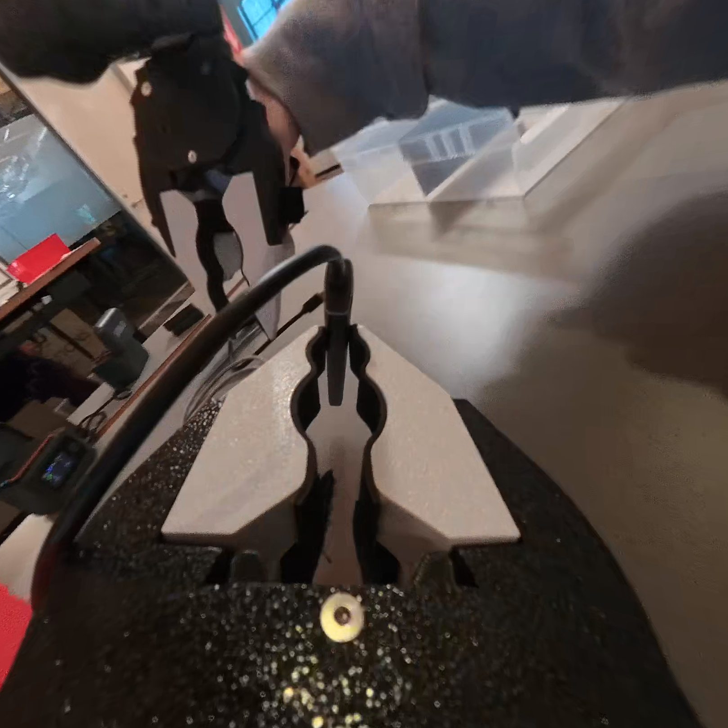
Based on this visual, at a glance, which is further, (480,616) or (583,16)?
(583,16)

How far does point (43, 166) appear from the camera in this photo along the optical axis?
2.981m

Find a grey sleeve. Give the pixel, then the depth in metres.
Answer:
[443,28], 0.202 metres

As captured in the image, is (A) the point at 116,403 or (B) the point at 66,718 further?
(A) the point at 116,403

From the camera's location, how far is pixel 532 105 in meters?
0.239

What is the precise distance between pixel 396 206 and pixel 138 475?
0.498 metres

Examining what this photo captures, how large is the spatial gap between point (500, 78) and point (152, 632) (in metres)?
0.287

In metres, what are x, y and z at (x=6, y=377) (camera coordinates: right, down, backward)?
(-1.380, 0.055, -1.282)

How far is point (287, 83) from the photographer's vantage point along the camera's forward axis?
0.220 meters

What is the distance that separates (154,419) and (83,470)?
41.4 cm

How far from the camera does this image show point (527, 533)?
0.219 ft

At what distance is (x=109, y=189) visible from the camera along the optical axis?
10.889ft

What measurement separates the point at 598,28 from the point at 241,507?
10.44 inches

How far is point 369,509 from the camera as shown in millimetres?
192

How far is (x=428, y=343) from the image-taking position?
0.270m

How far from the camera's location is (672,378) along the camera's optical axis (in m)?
0.176

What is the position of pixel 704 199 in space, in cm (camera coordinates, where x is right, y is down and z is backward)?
(21.3, -10.3, -24.7)
